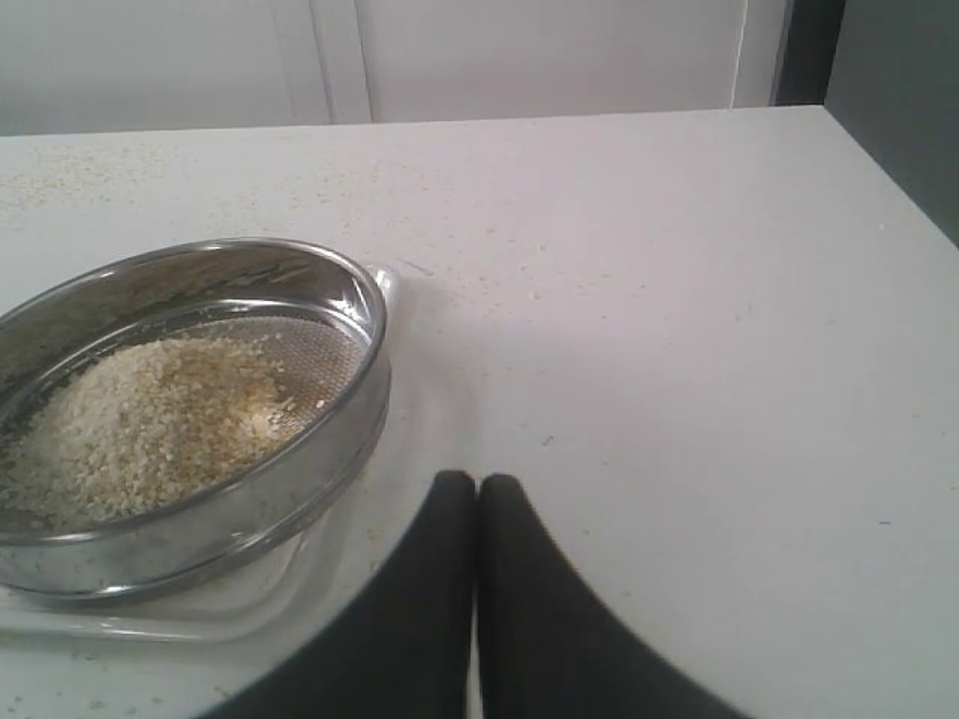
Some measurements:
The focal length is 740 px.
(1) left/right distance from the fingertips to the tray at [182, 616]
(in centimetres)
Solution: 11.7 cm to the left.
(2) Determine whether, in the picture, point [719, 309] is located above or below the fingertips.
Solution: Above.
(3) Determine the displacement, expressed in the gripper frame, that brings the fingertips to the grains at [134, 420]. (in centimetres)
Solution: 16.6 cm to the left, 9.9 cm down, 22.8 cm forward.
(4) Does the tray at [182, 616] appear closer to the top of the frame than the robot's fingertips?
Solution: No.
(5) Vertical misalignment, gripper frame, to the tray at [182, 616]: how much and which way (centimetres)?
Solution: 14.2 cm down.
